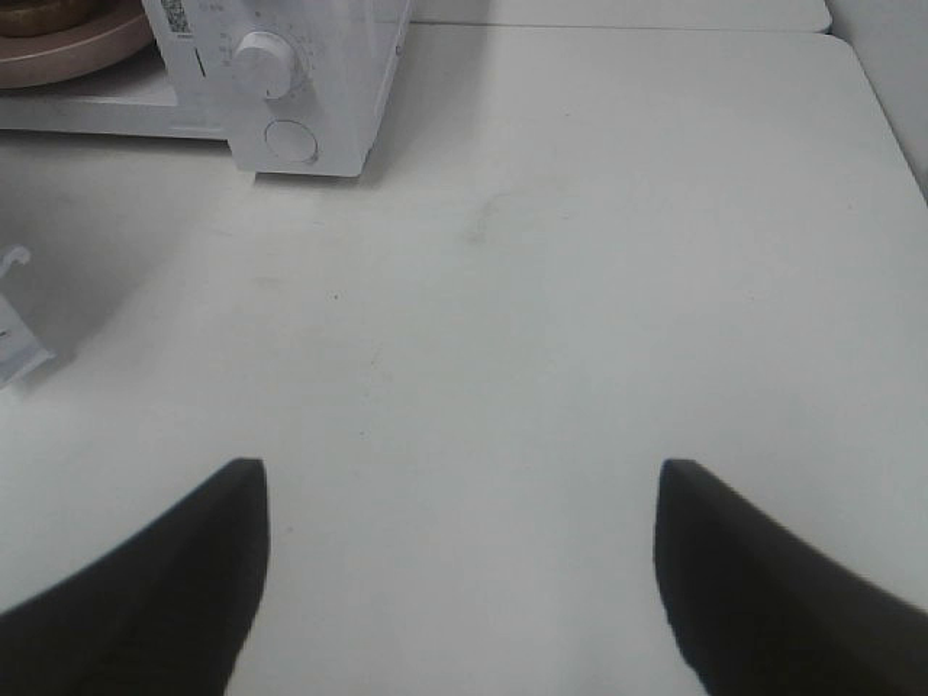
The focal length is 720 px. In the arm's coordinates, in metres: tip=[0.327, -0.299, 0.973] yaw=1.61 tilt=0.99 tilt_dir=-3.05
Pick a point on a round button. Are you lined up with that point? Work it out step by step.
Round button: pixel (266, 64)
Going straight down, the gripper lands: below the image
Gap right in the image ≈ -0.125 m
Gap up in the image ≈ 0.337 m
Image right, in the arm's axes = (cos(yaw), sin(yaw)) = (cos(1.61), sin(1.61)) = (-0.039, 0.999)
Image up, in the arm's axes = (-sin(yaw), cos(yaw)) = (-0.999, -0.039)
Move = gap right × image right + gap up × image up = -0.125 × (-0.039, 0.999) + 0.337 × (-0.999, -0.039) = (-0.332, -0.138) m
Goal = tip + move = (0.327, -0.299) + (-0.332, -0.138) = (-0.005, -0.437) m
Distance to move = √((-0.332)² + (-0.138)²) = 0.360 m
Lined up (within 0.02 m)? 0.360 ≥ 0.02, so no
